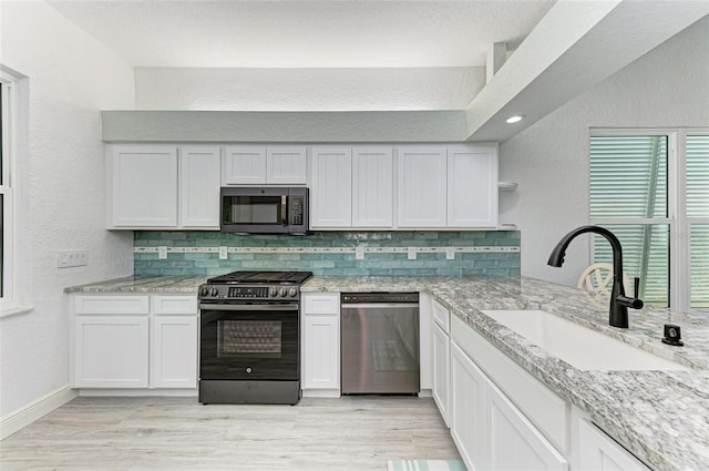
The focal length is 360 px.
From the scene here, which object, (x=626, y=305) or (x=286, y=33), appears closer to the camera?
(x=626, y=305)

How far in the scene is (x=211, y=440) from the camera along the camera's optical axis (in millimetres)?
2266

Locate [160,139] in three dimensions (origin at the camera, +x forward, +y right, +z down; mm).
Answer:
(3164, -1697, -841)

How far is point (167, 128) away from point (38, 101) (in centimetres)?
86

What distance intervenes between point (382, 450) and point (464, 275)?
72.8 inches

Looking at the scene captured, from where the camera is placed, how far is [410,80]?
3.54 meters

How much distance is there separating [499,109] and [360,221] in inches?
55.8

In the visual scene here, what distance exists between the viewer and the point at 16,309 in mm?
2338

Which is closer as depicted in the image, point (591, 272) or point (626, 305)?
point (626, 305)

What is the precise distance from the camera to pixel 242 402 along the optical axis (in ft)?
8.93

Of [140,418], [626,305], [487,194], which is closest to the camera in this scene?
[626,305]

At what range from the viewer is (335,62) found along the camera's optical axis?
3.43m

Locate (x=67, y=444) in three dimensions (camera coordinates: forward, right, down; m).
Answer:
(2.21, -1.75, 1.28)

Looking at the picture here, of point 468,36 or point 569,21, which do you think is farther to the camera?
point 468,36

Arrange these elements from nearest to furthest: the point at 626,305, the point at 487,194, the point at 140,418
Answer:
1. the point at 626,305
2. the point at 140,418
3. the point at 487,194

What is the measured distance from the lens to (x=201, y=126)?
10.4 feet

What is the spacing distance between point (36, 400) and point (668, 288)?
5.48 metres

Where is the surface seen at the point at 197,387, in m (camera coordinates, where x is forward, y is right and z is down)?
(2.79, -1.21, 1.17)

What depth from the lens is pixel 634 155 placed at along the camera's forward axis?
363 centimetres

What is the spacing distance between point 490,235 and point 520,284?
77 cm

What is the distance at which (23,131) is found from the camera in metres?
2.45

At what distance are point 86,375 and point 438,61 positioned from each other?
395 cm

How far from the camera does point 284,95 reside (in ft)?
11.7
